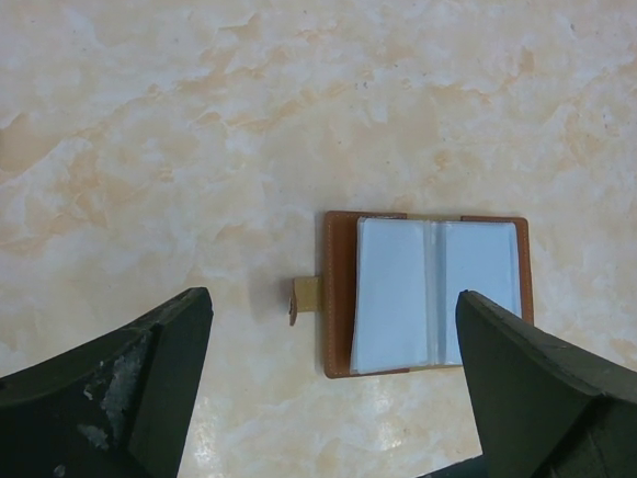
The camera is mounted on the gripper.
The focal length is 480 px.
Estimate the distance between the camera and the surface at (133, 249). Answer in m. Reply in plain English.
Around 0.272 meters.
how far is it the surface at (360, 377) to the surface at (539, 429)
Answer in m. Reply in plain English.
Around 0.224 meters.
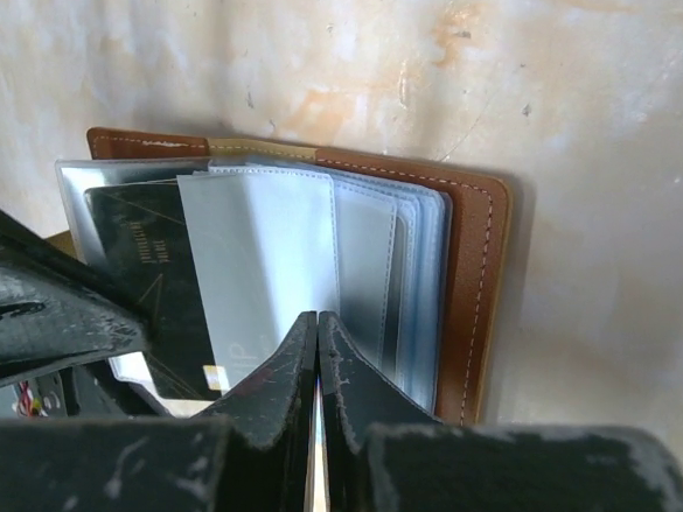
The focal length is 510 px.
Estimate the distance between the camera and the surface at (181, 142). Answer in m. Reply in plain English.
Around 0.169 meters.
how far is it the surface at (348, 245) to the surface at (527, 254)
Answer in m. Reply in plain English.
Around 0.047 meters.
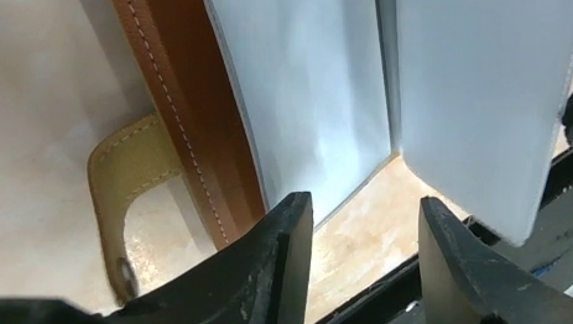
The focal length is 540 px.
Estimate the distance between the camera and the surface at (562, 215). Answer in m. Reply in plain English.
Around 0.315 meters.
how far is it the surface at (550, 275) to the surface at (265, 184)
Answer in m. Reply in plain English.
Around 0.280 meters.
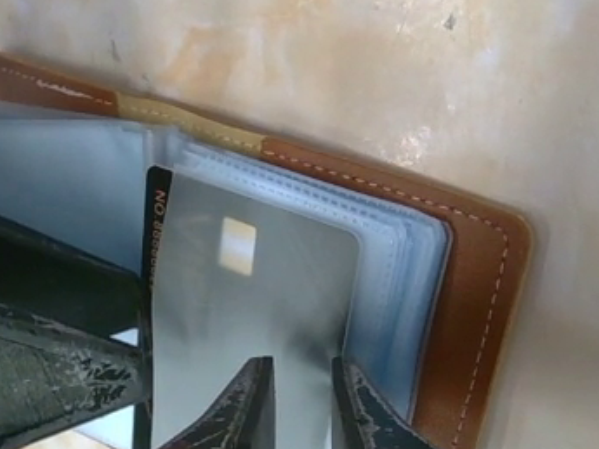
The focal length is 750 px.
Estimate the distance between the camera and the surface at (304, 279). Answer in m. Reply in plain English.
Around 0.151 meters.
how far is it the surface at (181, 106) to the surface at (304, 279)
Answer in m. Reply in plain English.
Around 0.051 meters.
